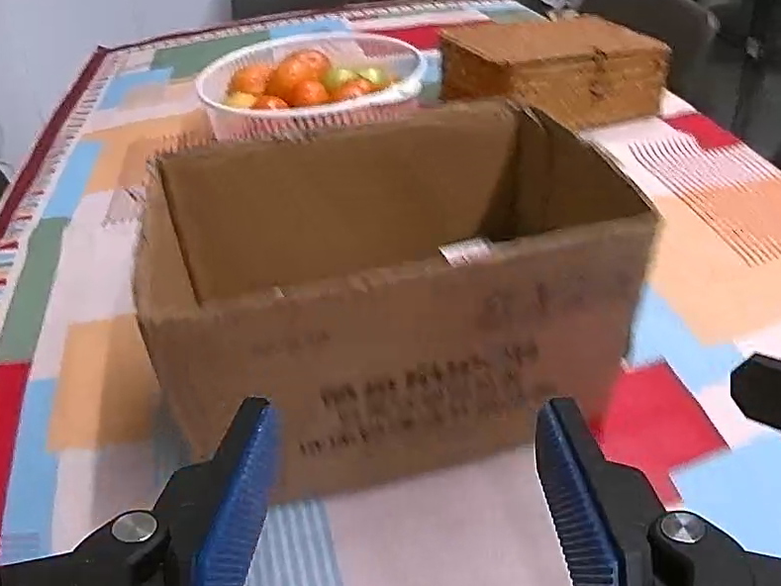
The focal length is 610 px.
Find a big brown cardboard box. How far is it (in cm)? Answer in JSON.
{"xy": [274, 315], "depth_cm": 22.6}
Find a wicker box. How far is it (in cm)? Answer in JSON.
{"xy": [588, 73], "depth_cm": 62.7}
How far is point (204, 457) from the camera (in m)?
0.265
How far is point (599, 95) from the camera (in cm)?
65.1
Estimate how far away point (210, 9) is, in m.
1.805
